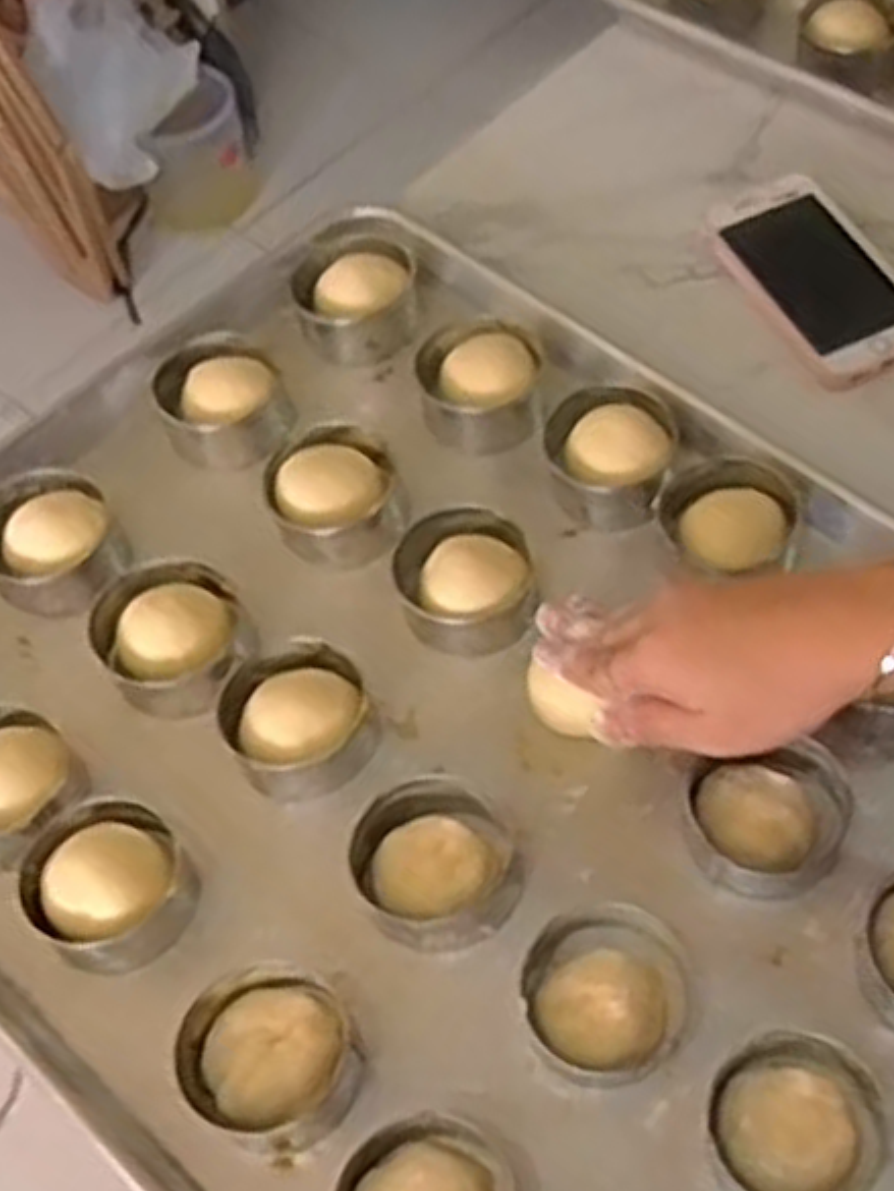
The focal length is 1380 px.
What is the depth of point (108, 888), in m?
0.530
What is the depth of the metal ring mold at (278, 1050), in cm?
50.7
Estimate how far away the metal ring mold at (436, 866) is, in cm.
54.7
